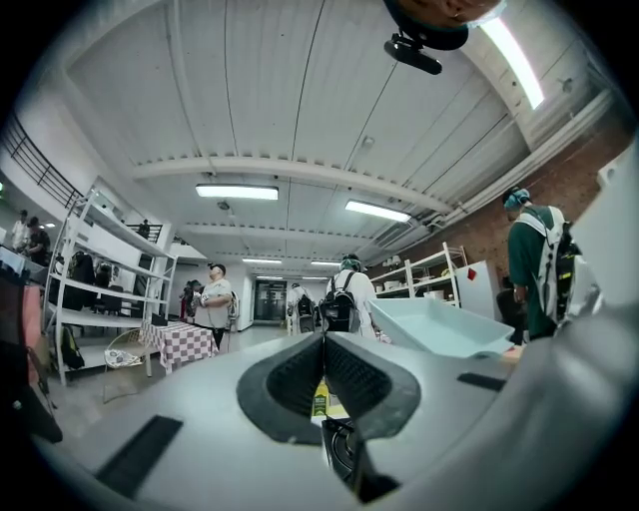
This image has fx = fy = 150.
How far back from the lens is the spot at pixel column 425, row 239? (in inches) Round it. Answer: Approximately 130 in.
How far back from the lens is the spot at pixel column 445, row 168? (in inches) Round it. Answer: Approximately 68 in.
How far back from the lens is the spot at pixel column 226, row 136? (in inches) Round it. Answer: Approximately 52 in.
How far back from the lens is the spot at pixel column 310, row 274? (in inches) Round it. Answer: Approximately 206 in.
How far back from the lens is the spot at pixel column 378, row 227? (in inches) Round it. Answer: Approximately 141 in.
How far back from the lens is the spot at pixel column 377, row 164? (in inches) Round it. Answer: Approximately 73 in.
